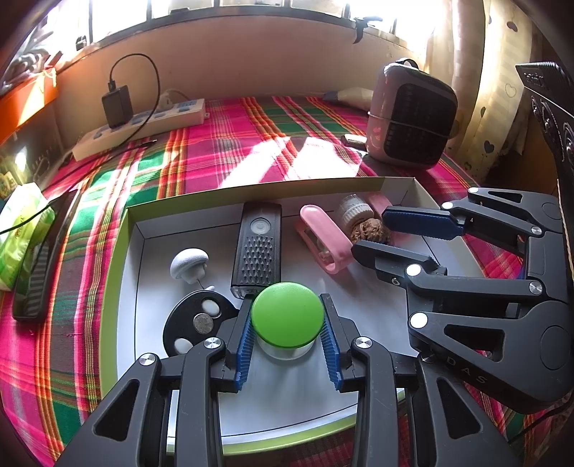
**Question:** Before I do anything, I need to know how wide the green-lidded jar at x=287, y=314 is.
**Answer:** roughly 0.03 metres

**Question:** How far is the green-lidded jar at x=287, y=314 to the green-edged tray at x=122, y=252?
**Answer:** roughly 0.11 metres

